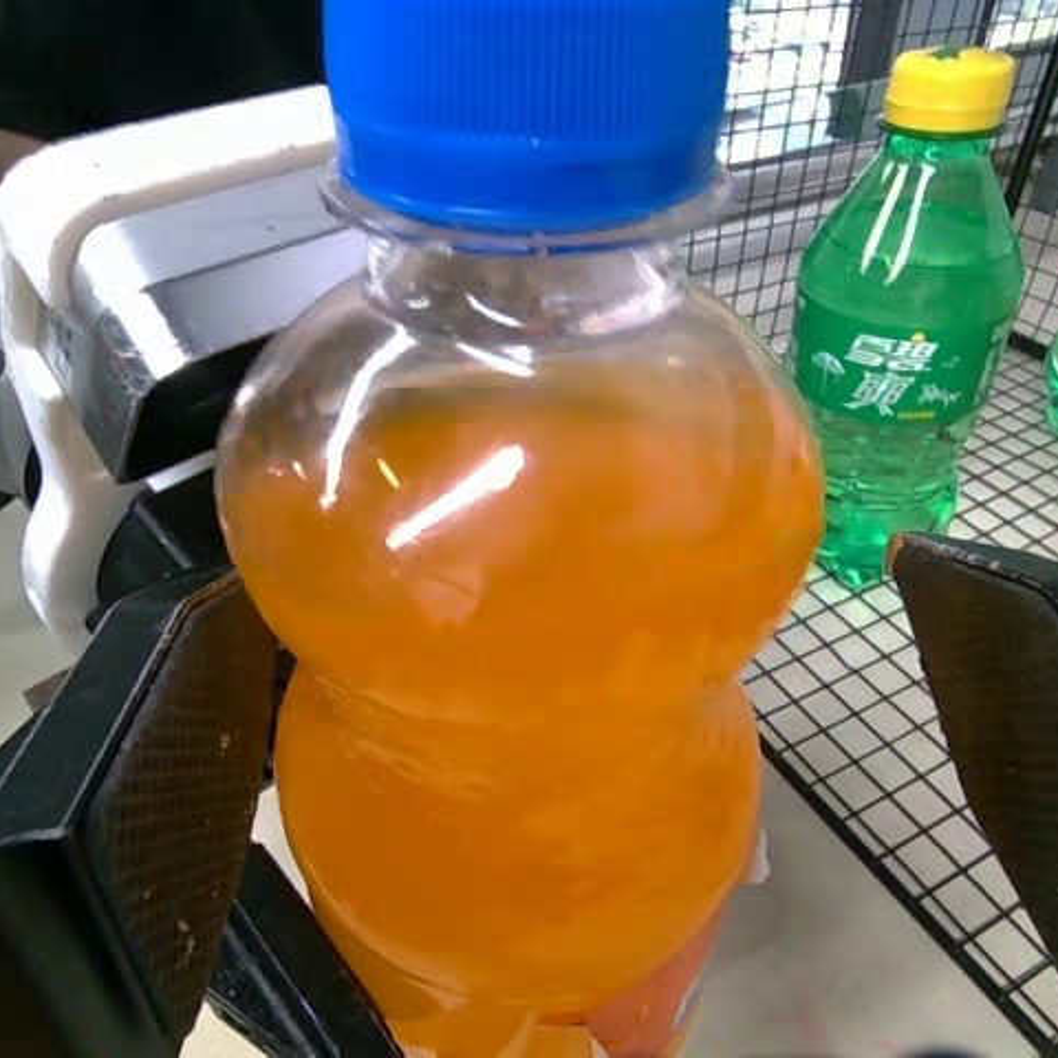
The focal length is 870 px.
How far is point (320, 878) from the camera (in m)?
0.101
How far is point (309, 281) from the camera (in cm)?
9.7
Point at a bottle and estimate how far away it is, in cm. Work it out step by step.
Pixel: (911, 274)
Edges: (798, 281), (1003, 344)
Size in the image = sqrt((1003 - 798)**2 + (344 - 281)**2) = 214 px
True size ~ 6.0 cm
Depth = focal length * true size / size in the image = 870 * 6.0 / 214 = 24.4 cm
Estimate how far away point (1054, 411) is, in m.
0.377
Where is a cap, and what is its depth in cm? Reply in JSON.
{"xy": [490, 115], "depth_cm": 5.3}
